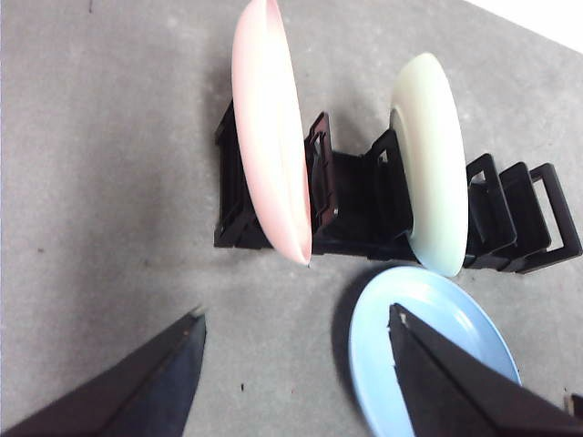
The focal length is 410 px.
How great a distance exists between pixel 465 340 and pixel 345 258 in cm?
15.4

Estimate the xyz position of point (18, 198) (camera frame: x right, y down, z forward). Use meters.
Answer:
(-0.210, -0.016, 0.312)

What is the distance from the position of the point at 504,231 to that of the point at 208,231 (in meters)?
0.30

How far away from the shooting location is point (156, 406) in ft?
0.29

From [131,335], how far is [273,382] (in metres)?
0.12

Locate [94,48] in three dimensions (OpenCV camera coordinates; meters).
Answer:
(-0.192, -0.160, 0.391)

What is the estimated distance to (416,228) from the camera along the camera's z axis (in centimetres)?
35.5

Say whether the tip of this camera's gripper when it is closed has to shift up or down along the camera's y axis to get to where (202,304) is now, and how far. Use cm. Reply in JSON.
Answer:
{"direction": "down", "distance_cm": 4.1}

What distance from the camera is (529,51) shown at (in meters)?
0.80

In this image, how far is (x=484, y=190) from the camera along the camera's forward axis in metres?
0.49

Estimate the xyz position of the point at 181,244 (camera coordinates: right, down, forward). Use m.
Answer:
(-0.099, 0.022, 0.351)

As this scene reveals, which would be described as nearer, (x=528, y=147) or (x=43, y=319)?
(x=43, y=319)

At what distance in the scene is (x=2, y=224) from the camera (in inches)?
11.81

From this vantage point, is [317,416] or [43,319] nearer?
[43,319]

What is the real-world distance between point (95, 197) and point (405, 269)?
28.8cm

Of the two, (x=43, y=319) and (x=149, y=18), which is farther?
(x=149, y=18)

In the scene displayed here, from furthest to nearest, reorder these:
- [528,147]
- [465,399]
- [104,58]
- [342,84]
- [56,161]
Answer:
[528,147]
[342,84]
[104,58]
[56,161]
[465,399]

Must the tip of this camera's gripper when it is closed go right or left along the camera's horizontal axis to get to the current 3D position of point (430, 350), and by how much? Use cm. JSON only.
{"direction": "right", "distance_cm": 2.8}

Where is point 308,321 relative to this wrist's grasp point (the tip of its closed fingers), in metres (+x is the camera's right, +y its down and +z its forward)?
(0.008, 0.064, 0.251)

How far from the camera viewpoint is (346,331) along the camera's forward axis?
38.8cm

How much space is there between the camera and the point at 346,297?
0.40 m

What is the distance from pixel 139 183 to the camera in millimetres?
357

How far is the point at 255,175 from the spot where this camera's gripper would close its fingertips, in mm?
131

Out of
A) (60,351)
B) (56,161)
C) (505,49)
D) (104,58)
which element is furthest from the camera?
(505,49)

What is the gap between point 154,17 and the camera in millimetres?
437

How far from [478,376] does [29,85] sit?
1.320 feet

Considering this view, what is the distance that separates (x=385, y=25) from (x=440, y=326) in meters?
0.45
